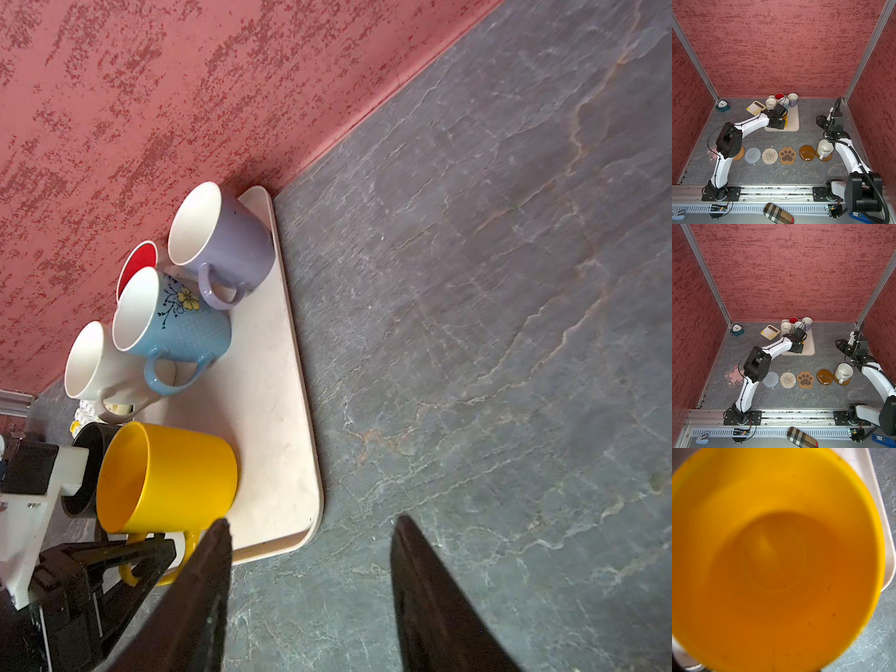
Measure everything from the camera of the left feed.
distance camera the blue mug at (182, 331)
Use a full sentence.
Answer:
Relative to the camera, the blue mug at (182, 331) sits at a depth of 371mm.
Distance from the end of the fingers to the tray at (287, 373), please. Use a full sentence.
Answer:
Measured from the fingertips, the tray at (287, 373) is 269mm away.
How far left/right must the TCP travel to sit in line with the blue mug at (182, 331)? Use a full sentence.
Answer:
Taken left-right from the claw, the blue mug at (182, 331) is located 117mm to the left.
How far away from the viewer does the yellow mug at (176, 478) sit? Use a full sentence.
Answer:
The camera's distance to the yellow mug at (176, 478) comes out to 304mm.
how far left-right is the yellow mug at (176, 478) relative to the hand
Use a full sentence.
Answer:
Lining my fingers up with the yellow mug at (176, 478) takes a sideways move of 100mm to the left.
